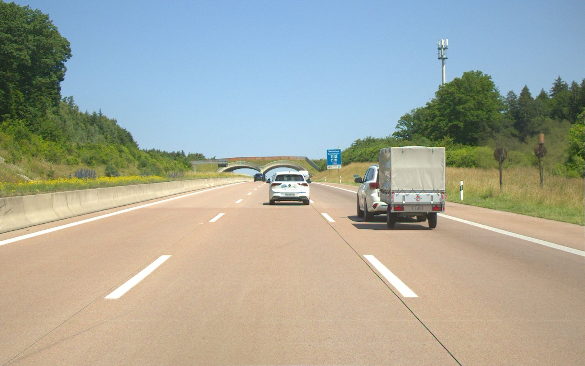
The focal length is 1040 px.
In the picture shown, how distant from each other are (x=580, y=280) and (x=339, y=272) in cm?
344

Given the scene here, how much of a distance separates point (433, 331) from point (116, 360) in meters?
3.22

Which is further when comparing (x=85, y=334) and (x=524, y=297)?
(x=524, y=297)

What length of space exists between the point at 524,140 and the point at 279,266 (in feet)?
122

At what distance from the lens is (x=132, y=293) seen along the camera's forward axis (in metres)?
12.8

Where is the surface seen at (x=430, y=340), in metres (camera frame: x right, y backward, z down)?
(1.26, -9.38, 1.44)

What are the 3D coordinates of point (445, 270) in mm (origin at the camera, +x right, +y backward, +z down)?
(2353, -15822, 1366)

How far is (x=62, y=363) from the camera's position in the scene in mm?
8243

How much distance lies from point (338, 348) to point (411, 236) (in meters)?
15.1

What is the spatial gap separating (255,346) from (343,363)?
3.22 ft

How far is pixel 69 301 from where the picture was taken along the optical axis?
1203 centimetres

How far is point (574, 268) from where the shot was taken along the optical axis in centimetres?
1622

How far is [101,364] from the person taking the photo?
8186 mm

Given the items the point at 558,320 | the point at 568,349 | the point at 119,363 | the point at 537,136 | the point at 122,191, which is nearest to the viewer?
the point at 119,363

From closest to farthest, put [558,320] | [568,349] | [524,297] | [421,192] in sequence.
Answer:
[568,349], [558,320], [524,297], [421,192]

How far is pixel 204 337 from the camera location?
374 inches

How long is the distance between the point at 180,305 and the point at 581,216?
23.3 meters

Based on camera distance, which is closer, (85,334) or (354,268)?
(85,334)

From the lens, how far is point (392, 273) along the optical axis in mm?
15371

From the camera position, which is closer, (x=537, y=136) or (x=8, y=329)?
(x=8, y=329)

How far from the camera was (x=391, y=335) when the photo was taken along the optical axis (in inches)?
379

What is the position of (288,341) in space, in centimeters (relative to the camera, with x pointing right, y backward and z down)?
(-2, -932, 143)

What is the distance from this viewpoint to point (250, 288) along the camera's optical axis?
44.2 feet
